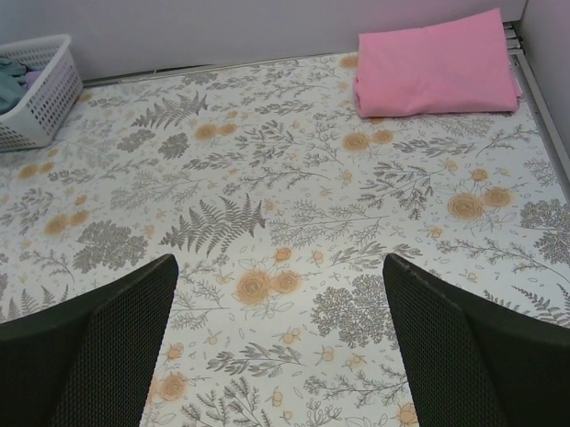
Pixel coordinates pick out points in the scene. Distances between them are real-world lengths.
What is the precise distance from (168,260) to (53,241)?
52.9 centimetres

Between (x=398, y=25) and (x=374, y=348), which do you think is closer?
(x=374, y=348)

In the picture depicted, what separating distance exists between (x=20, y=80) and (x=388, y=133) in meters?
0.73

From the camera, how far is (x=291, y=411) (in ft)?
1.18

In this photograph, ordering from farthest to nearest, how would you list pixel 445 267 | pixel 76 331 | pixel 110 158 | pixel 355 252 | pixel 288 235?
pixel 110 158, pixel 288 235, pixel 355 252, pixel 445 267, pixel 76 331

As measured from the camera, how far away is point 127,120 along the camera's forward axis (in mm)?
699

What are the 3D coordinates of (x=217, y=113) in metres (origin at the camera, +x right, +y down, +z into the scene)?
(-0.122, -0.181, 0.653)

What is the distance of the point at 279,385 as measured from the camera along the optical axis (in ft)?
1.23

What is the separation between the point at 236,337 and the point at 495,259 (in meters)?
0.30

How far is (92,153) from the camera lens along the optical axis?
665mm

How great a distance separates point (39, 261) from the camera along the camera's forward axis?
0.54 m

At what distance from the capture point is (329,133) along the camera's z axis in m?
0.56

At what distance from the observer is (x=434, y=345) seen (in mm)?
99

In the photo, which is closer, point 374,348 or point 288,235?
point 374,348

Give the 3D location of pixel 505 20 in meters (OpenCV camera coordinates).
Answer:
(0.381, -0.334, 0.622)

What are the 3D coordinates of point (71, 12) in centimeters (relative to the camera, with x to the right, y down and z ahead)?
(-42.3, -39.8, 70.5)

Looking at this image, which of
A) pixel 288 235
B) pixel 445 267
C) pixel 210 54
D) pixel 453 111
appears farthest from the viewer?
pixel 210 54

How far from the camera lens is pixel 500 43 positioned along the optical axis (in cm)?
55.3

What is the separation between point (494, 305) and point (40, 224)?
0.67m

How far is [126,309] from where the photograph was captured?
0.10 m

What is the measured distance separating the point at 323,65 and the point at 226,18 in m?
0.20

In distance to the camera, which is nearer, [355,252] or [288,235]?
[355,252]

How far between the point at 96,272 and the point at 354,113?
1.497 feet
